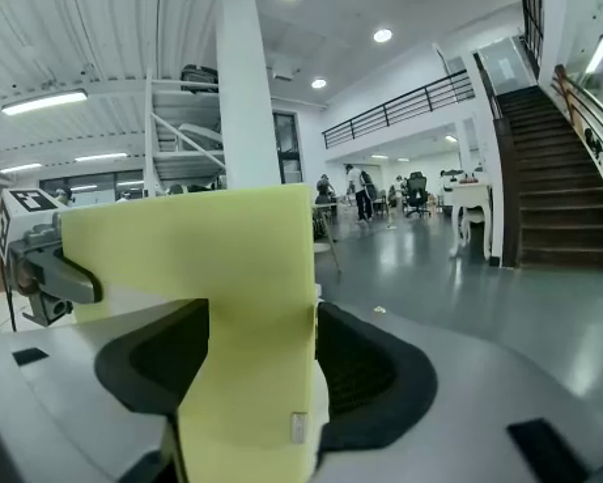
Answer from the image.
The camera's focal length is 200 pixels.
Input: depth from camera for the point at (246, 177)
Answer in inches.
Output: around 38.0 inches
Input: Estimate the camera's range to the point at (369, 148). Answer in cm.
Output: around 641.4 centimetres
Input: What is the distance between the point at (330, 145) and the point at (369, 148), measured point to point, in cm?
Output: around 186.0 centimetres
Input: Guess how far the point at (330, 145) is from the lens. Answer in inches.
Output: around 301.0 inches
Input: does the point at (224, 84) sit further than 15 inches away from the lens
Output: yes
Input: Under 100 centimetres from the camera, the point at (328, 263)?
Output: no
